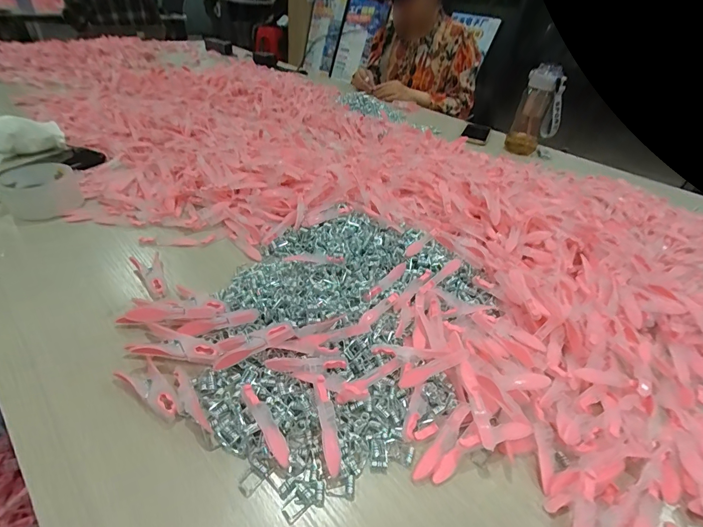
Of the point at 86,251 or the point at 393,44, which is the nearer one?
the point at 86,251

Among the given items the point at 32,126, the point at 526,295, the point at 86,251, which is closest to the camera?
the point at 526,295

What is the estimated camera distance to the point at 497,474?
11.76 inches

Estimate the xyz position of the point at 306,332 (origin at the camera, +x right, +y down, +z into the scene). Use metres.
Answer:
(-0.046, 0.071, 0.364)

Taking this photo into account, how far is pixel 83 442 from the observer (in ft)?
0.958

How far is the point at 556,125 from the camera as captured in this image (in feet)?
2.876

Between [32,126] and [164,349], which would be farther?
[32,126]

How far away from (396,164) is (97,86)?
710 mm

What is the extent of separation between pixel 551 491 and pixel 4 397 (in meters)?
0.473

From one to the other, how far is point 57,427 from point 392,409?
28.7cm

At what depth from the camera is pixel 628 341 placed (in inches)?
16.05

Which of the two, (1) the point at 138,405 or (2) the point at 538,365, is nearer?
(1) the point at 138,405

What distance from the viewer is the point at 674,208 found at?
713 mm

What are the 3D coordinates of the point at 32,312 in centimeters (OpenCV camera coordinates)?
(-34.6, 5.3, 38.4)

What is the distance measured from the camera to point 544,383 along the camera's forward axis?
33.6 centimetres

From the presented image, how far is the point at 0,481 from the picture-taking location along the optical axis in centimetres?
68.7

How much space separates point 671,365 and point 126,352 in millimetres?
577

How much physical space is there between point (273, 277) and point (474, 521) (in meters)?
0.303

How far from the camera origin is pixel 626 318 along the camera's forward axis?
43.5 centimetres

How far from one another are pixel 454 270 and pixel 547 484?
241 mm

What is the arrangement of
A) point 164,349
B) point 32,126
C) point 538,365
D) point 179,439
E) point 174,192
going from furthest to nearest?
point 32,126 > point 174,192 > point 538,365 > point 164,349 > point 179,439

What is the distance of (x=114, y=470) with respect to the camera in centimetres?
27.8

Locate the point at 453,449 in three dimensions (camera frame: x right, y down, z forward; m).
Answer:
(0.087, 0.158, 0.302)
